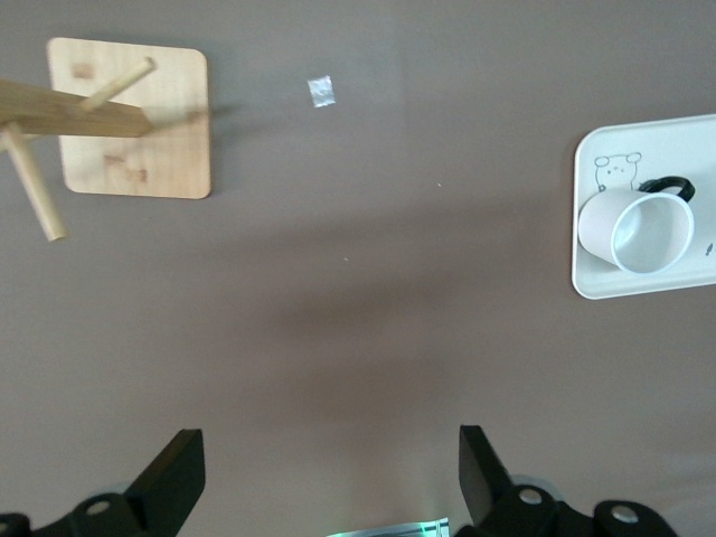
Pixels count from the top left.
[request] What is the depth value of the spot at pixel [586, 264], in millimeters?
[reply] 566 mm
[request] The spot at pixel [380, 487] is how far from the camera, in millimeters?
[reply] 644 mm
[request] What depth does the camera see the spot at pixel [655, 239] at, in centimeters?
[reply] 52.8 cm
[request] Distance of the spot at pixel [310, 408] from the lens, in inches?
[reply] 23.6 in
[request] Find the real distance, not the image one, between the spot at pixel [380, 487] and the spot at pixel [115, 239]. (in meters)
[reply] 0.501 m
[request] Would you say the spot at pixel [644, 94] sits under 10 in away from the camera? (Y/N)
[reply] N
